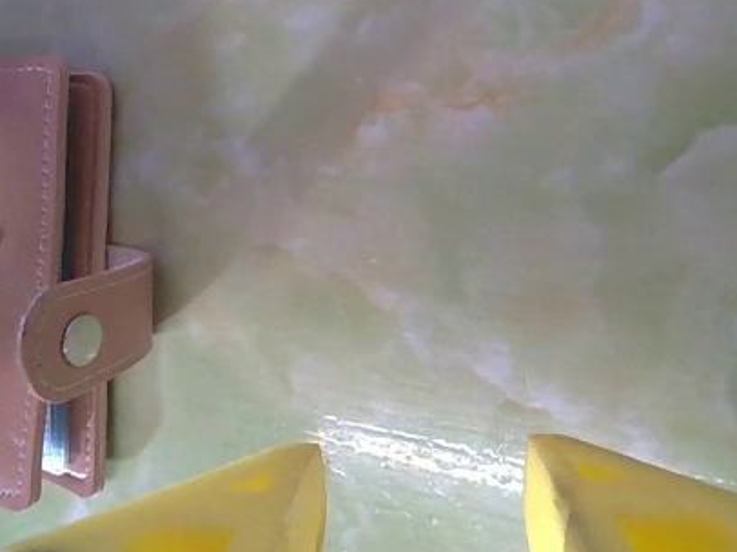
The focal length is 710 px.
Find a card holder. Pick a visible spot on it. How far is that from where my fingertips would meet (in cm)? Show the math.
Where the fingertips would meet: at (423, 472), depth ≈ 9.3 cm
Card holder: at (39, 307), depth ≈ 13.4 cm
Ahead = object depth - fingertip depth = 13.4 - 9.3 = 4.1 cm
Right of the fingertips ≈ -7.3 cm
Down from the fingertips ≈ -1.5 cm
Total distance = √(ahead² + right² + down²) = √(4.1² + (-7.3)² + (-1.5)²) = 8.5 cm
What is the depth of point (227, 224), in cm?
15.7
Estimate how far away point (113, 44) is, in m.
0.167
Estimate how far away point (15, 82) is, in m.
0.158
